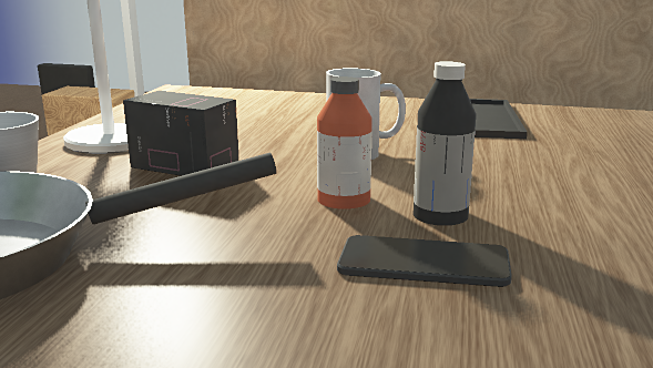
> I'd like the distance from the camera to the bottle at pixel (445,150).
Roughly 659 millimeters
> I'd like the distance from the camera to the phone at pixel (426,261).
Roughly 589 millimeters
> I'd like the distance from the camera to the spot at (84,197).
Roughly 648 millimeters
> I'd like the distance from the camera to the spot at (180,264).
Roughly 607 millimeters
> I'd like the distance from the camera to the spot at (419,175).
Roughly 685 millimeters
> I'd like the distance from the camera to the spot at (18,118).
Roughly 808 millimeters
